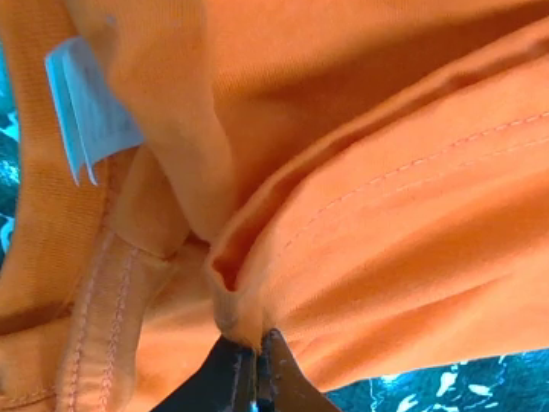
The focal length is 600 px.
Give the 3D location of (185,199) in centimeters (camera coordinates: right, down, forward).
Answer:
(-1.8, -0.1, 12.3)

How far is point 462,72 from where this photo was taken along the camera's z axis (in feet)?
0.437

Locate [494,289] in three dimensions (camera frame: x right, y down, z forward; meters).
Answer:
(0.069, 0.026, 0.186)

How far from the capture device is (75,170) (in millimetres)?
115

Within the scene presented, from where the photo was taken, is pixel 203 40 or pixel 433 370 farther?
pixel 433 370

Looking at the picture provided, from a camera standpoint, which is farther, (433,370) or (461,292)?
(433,370)

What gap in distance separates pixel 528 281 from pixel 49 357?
14.8 centimetres

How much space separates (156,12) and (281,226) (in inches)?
1.90

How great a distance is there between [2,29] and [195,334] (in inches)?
3.43

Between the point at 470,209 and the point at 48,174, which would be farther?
the point at 470,209

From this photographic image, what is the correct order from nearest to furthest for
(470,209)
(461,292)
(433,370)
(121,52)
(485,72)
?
(121,52), (485,72), (470,209), (461,292), (433,370)

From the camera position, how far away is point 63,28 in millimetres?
121

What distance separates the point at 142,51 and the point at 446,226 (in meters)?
0.093

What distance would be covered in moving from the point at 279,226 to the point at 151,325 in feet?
0.161

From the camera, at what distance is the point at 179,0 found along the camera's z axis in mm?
103

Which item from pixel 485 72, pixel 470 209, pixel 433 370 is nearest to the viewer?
pixel 485 72

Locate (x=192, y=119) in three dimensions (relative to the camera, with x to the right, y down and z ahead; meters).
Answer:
(-0.015, -0.016, 0.114)

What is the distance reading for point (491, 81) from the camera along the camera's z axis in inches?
5.21

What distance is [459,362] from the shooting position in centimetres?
21.2

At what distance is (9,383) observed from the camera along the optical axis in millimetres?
152

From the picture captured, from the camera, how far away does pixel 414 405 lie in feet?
0.772

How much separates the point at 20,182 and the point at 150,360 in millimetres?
59

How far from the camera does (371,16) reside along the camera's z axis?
129 mm
